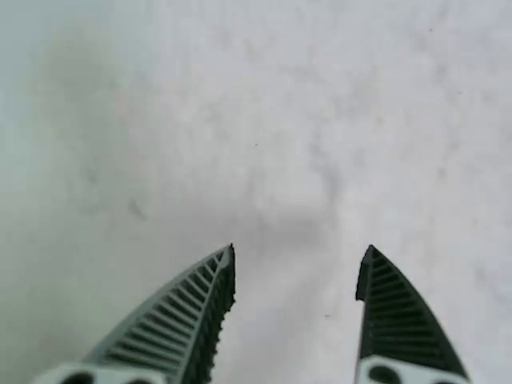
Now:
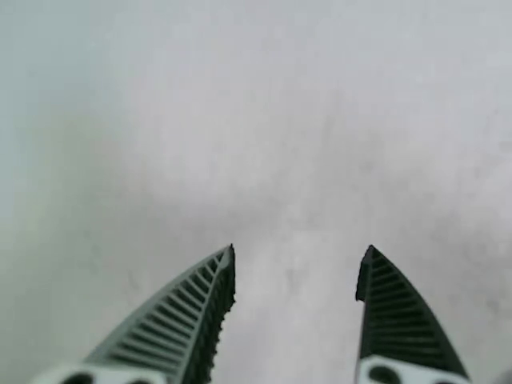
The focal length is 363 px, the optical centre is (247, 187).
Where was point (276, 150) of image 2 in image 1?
[306, 28]
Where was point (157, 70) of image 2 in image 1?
out of view
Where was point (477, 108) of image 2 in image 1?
out of view
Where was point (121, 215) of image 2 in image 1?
[115, 128]
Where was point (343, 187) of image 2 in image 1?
[396, 73]
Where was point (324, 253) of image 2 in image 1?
[370, 160]
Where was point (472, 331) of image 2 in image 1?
out of view
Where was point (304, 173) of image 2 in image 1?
[343, 57]
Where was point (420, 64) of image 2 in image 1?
out of view
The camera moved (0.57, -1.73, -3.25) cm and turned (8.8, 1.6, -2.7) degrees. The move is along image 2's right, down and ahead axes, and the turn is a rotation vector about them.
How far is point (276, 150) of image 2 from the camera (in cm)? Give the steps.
In image 1: (306, 28)
Lens distortion: small
Without the rotation = (306, 28) rotated by (-8.8, -1.6, 2.7) degrees = (299, 94)
Parallax in y = 94 - 150 = -56 px
Pixels from centre = 94 - 187 = -93 px
Depth = (focal length * move down - pixels from centre * move ahead) / parallax = (363 * (-1.73) - (-93) * (-3.25)) / (-56) = (-627.99 - 302.25) / (-56) = -930.24 / (-56) = 16.6 cm
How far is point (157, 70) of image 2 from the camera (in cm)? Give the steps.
In image 1: out of view, so can't triangulate
Depth by eye: about 17.8 cm
